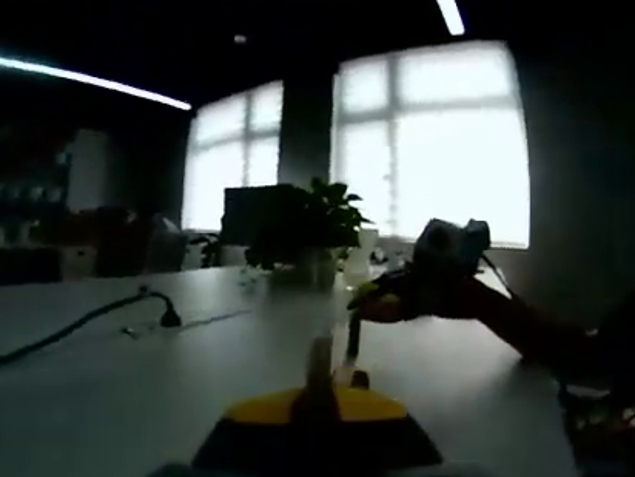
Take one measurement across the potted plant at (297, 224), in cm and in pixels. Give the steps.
Actual span ≈ 31.0 cm
Edge pixels: (270, 212), (348, 248)
Apparent span = √((348 - 270)² + (248 - 212)²) = 86 px
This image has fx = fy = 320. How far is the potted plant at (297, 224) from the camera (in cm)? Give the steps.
Depth = focal length · actual span / apparent span = 320 · 31.0 / 86 = 115.3 cm
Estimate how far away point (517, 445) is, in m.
0.200
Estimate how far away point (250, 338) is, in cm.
50.1
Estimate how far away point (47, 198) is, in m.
3.433
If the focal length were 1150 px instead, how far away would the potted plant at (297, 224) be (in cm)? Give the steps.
Depth = focal length · actual span / apparent span = 1150 · 31.0 / 86 = 414.5 cm
